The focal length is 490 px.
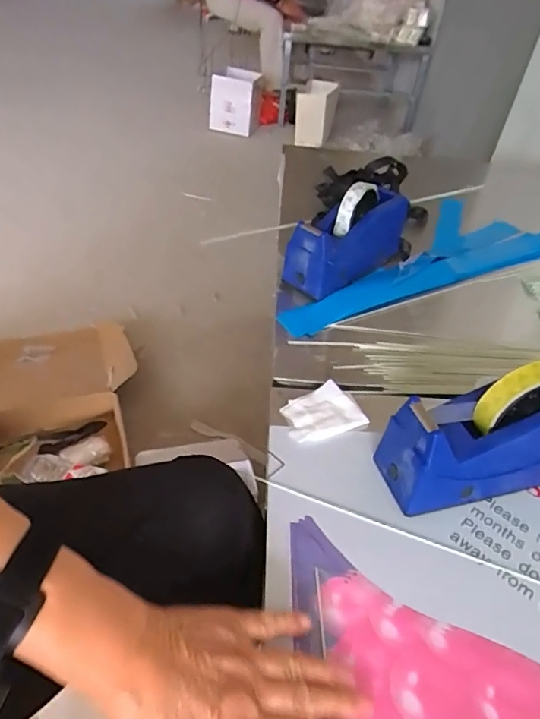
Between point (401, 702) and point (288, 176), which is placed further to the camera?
point (288, 176)

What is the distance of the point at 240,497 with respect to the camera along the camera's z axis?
42.6 centimetres

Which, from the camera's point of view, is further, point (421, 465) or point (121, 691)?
point (421, 465)

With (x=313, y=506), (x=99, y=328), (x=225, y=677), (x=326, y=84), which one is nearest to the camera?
(x=225, y=677)

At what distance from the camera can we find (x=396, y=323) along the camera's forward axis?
2.125 feet

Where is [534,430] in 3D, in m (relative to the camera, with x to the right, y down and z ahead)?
(0.219, 0.058, 0.407)

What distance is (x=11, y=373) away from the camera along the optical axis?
1.124 m

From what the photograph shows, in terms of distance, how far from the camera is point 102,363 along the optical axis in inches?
44.31

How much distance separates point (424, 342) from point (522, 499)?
226 mm

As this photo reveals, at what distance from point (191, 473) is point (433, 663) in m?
0.232

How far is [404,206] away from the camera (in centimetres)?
71.9

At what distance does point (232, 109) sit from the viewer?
248.3 cm

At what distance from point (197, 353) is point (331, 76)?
1.774 meters

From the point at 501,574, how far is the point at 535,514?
3.02 inches

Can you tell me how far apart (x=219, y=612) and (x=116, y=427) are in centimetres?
74.9

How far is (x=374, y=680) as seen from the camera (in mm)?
338

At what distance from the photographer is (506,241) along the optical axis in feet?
2.723

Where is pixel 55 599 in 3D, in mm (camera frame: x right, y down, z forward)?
(-116, 130, 266)

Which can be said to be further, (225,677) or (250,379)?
(250,379)

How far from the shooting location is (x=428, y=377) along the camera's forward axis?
0.576m

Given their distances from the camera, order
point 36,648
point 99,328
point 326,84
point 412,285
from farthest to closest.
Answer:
point 326,84 → point 99,328 → point 412,285 → point 36,648

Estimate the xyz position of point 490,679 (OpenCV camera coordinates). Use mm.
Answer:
(155, 226, 346)

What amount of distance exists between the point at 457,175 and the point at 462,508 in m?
0.941
